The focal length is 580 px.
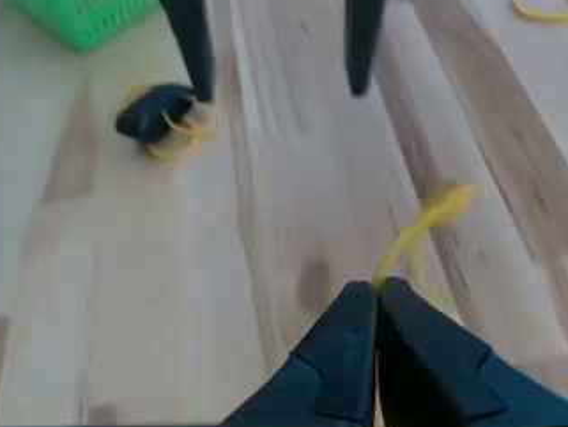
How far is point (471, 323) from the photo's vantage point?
0.867 feet

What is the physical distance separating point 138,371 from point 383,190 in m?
0.156

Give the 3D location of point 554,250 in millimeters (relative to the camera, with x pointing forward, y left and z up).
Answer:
(280, -137, -19)

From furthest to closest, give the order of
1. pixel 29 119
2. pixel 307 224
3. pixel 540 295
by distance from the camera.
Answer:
pixel 29 119 → pixel 307 224 → pixel 540 295

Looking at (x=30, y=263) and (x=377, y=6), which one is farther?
(x=30, y=263)

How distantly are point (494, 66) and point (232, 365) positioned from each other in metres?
0.251

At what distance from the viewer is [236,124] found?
0.363 metres

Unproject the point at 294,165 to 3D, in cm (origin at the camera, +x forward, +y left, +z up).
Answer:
(33.7, -0.7, 2.8)

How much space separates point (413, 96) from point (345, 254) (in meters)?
0.124

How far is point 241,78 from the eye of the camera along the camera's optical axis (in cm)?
38.9

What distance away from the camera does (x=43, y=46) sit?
44.0 cm

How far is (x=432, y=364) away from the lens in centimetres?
6.9

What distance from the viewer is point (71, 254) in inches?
12.62

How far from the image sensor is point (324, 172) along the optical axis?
0.331m

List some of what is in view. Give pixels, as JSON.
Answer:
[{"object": "yellow rubber band", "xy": [418, 234]}]

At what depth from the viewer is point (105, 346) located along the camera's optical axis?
0.285 m

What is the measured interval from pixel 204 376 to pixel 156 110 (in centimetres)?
16.3

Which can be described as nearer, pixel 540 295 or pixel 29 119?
pixel 540 295
